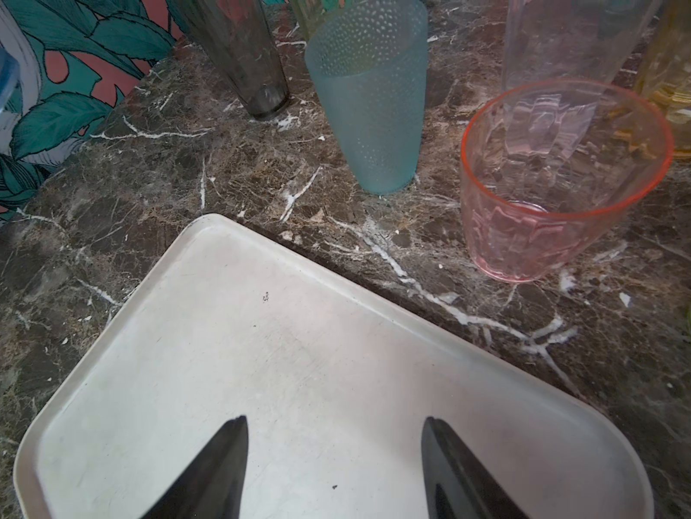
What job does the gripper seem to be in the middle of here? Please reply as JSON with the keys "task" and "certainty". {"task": "possibly placing cups on a tray or taking them off it", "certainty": "low"}
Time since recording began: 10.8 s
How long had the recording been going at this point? The recording had been going for 10.8 seconds.
What depth would a depth sensor at the camera report for point (207, 290)? No need to be exact. Use a full sentence. In this image, the depth of point (207, 290) is roughly 273 mm.
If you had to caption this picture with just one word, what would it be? Tableware
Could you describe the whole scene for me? A pale, empty tray with rounded corners lies on a dark brown marble-look surface with white veins, and two dark gripper fingers reach in from the bottom edge. Beyond the tray stand several see-through cups, including a pink one with an orange-red rim, a frosted blue one and a smoky grey one. A teal and coral leafy pattern shows in the upper left corner.
Tell me if point (526, 476) is nearer to the camera than 230 mm. Yes
